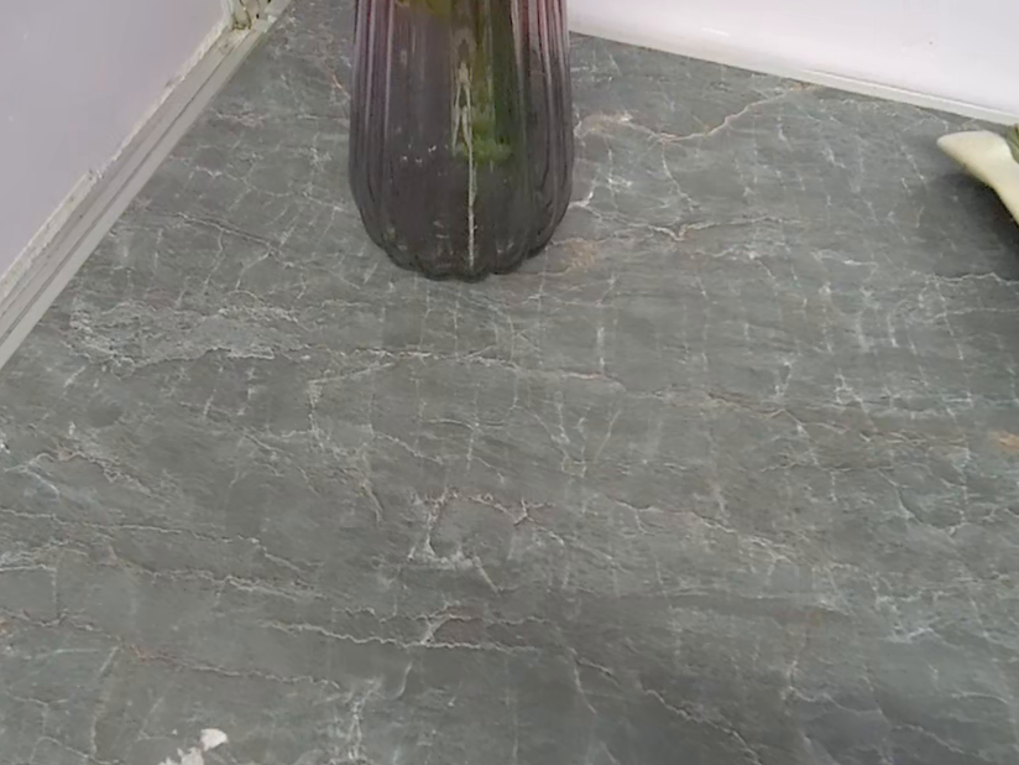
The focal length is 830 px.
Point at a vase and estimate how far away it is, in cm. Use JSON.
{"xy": [461, 67], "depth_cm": 32.0}
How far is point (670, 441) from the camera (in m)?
0.337
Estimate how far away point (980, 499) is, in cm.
32.0
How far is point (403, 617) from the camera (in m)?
0.303
